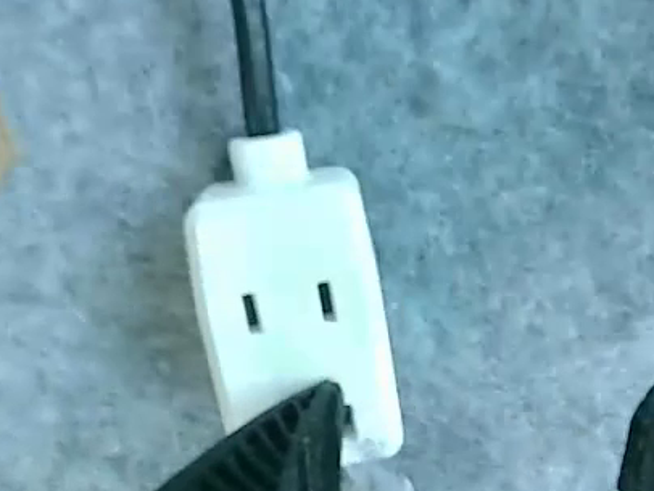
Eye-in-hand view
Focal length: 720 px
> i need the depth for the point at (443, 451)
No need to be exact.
The camera is 14 centimetres from the point at (443, 451).
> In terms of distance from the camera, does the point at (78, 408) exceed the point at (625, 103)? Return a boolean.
true
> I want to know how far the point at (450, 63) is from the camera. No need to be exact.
It's roughly 12 centimetres from the lens.
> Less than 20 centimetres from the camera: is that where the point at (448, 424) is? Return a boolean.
true
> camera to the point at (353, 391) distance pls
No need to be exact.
Around 13 centimetres.
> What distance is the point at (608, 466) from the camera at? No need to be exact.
Around 14 centimetres.
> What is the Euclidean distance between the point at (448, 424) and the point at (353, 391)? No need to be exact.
Around 2 centimetres, point to point.
